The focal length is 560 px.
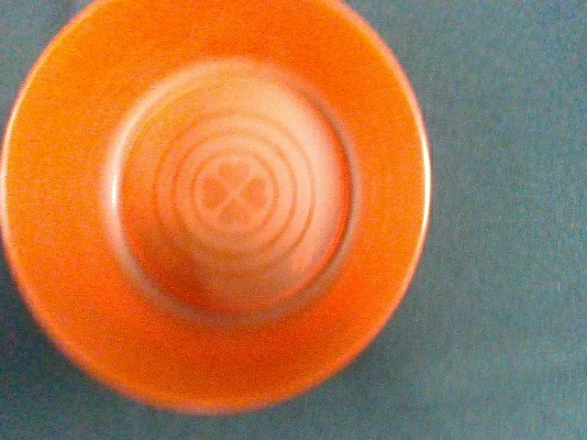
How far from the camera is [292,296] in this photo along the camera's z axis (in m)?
0.20

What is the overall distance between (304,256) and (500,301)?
0.07m

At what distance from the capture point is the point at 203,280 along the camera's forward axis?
0.20 m

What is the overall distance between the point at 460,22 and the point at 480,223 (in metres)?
0.07

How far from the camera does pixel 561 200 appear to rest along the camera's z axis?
0.20 metres

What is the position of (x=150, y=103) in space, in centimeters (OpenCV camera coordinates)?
(-5.1, -4.1, 19.7)

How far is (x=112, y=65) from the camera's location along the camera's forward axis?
0.574ft

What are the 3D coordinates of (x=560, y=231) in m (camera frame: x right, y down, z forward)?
(0.094, 0.004, 0.200)

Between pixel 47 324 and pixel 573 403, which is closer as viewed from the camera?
pixel 47 324

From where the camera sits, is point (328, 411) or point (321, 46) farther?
point (328, 411)

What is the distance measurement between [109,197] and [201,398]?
0.08 meters

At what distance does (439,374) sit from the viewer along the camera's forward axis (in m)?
0.20

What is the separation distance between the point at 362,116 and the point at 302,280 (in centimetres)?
6.1

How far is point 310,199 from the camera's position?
199 mm

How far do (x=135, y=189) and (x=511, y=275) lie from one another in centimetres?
13.7

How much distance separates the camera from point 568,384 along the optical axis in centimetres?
20.0

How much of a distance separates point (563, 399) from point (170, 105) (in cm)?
17.4

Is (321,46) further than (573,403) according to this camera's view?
No

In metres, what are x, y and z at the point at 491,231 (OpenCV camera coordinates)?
(0.070, 0.004, 0.200)

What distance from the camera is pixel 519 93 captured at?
20.0 cm

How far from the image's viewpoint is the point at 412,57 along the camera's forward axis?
7.89 inches
